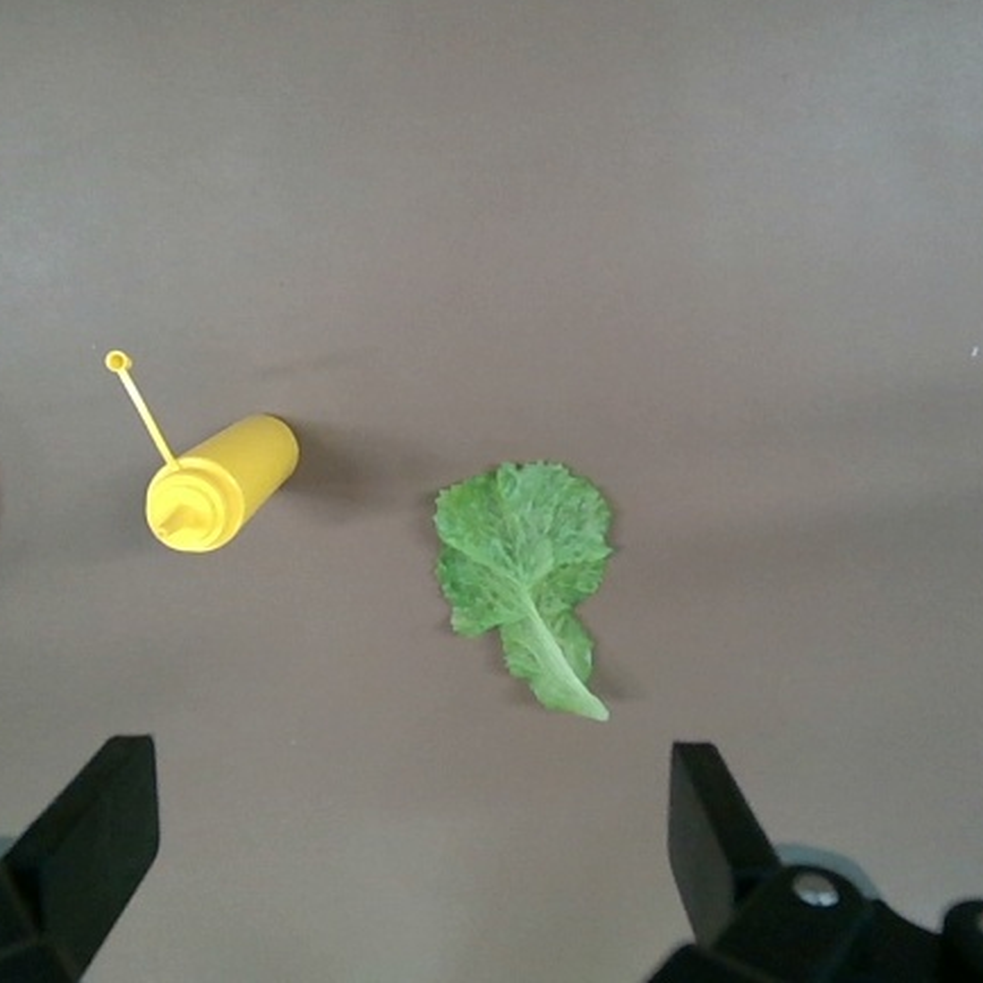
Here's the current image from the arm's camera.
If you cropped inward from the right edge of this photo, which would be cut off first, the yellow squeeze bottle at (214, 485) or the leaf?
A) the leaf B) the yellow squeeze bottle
A)
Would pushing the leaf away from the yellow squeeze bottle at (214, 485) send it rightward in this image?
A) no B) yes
B)
